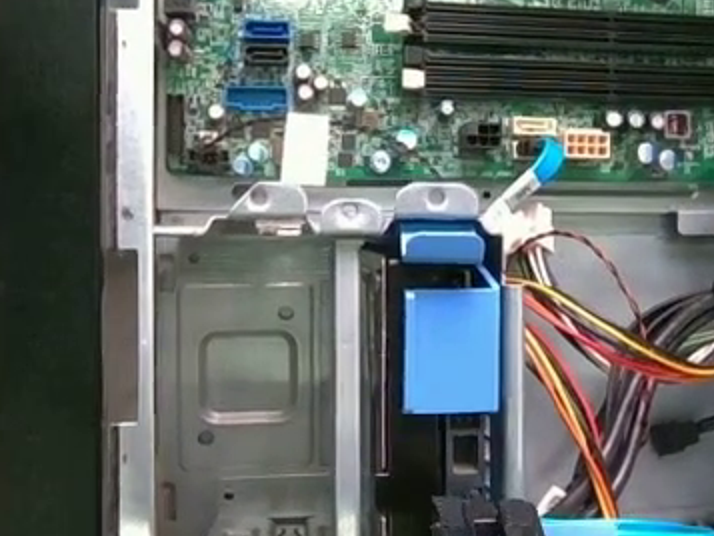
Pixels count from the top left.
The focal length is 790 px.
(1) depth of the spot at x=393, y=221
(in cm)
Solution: 16.3 cm
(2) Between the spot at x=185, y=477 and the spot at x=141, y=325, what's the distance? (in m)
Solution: 0.181 m
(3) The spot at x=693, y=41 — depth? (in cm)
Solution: 30.1 cm
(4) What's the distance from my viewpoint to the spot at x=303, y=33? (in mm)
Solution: 296 mm
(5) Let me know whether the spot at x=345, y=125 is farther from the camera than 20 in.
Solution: nope
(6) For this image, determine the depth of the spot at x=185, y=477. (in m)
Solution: 0.314 m
